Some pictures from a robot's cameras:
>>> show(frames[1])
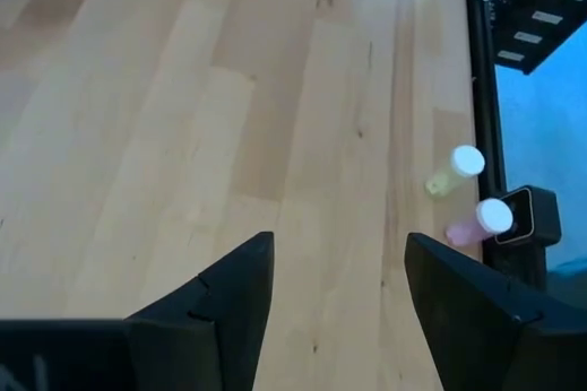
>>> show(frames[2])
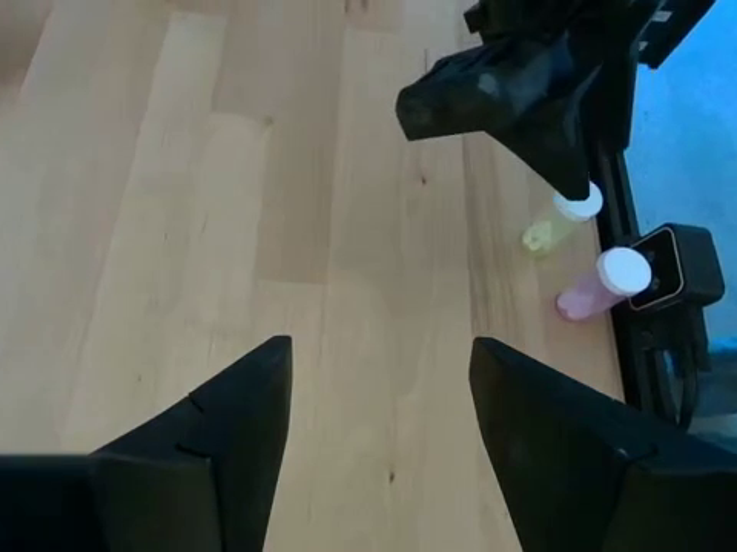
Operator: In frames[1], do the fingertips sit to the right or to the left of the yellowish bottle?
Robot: left
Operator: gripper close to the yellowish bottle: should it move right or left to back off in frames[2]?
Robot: left
